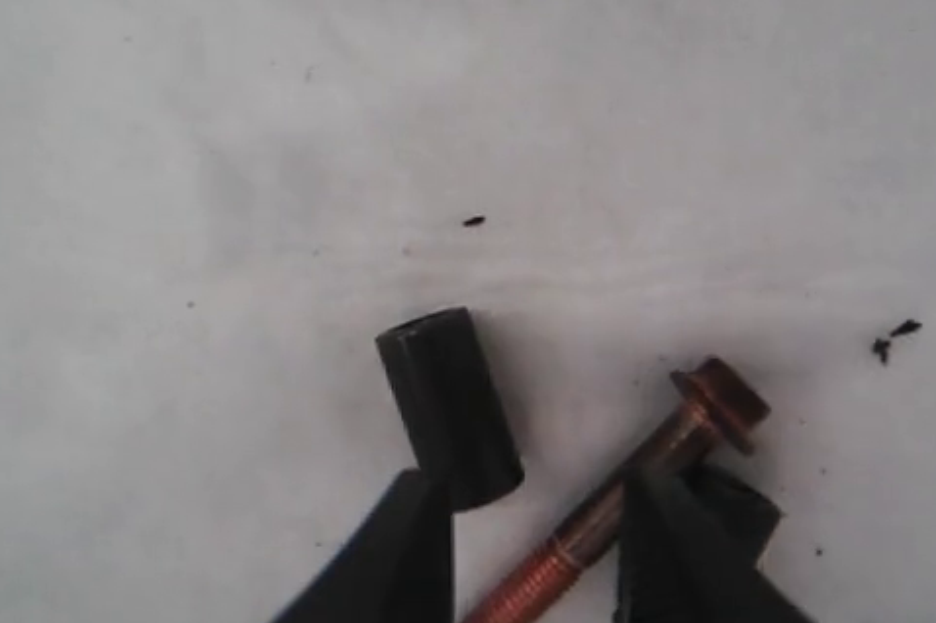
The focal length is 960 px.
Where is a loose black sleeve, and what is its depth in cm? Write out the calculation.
Position in the image: (449, 404)
Edges: (419, 317), (485, 504)
Size in the image = √((485 - 419)² + (504 - 317)²) = 198 px
Actual size ≈ 3.3 cm
Distance from the camera = focal length × actual size / size in the image = 960 × 3.3 / 198 = 16.0 cm
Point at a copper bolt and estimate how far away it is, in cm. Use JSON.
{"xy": [604, 514], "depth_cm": 17.1}
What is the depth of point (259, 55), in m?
0.17
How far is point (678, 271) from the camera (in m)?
0.18
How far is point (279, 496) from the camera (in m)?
0.18
